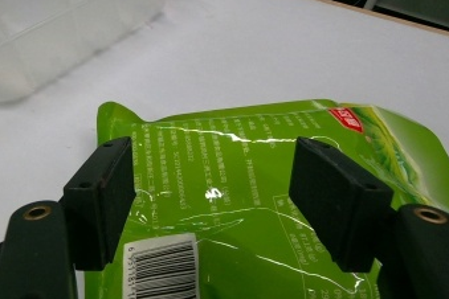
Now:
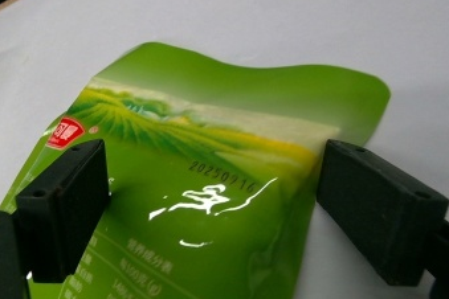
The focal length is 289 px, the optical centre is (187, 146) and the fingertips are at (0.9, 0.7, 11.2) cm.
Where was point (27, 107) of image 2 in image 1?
[204, 46]
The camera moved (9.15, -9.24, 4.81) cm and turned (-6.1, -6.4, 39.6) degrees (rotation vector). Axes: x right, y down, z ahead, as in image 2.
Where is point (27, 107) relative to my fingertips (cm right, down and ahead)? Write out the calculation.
In image 1: (204, 46)
Lens distortion: small
Corrected for the turn = (204, 46) rotated by (6.1, 6.4, -39.6) degrees = (154, 14)
Disparity in x = 154 - 27 = 127 px
Pixels from centre = 154 - 187 = -33 px
Depth = (focal length × move right - pixels from centre × move ahead) / disparity = (289 × 9.15 - (-33) × 4.81) / 127 = (2644.35 - (-158.73)) / 127 = 2803.08 / 127 = 22.1 cm
Right of the camera = (x - centre x) × depth / focal length = (27 - 187) × 22.1 / 289 = -12.2 cm
Down from the camera = (y - centre y) × depth / focal length = (107 - 146) × 22.1 / 289 = -3.0 cm
Offset = (right, down, depth) - fingertips = (-12.2, -3.0, 22.1) - (0.9, 0.7, 11.2) = (-13.1, -3.7, 10.9) cm
Between the fingers? no
